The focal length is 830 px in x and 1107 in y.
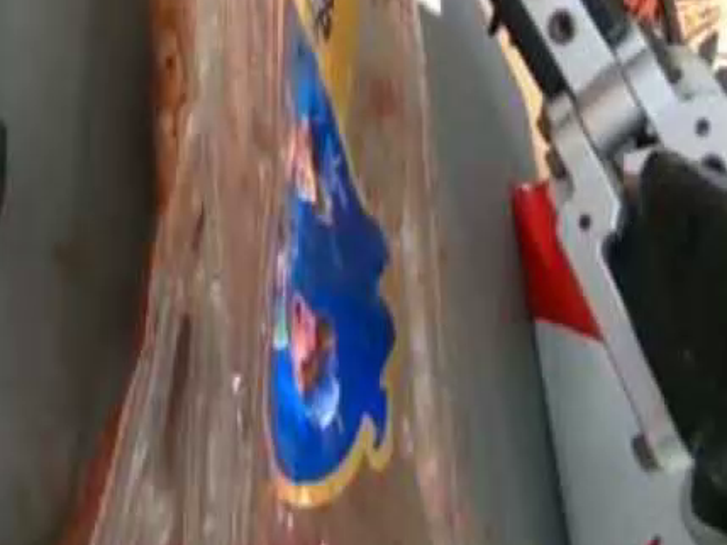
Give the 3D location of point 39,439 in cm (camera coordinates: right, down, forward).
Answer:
(-4.8, 1.9, 12.0)

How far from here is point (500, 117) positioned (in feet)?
1.64

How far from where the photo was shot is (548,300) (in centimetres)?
43.9

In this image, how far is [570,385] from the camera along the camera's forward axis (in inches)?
16.53

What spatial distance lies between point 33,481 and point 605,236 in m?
0.12

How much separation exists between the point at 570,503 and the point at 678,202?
0.996 feet

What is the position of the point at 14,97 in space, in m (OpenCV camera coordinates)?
(-0.057, -0.021, 0.128)

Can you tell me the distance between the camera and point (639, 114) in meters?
0.17

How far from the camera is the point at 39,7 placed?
5.42 inches

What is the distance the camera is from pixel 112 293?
0.464 feet

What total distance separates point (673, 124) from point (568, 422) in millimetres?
259

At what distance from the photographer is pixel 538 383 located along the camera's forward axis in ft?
1.42

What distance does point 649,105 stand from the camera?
0.568 ft

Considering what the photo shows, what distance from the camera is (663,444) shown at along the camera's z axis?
0.558ft

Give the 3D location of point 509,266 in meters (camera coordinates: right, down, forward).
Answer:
(0.072, -0.003, 0.429)
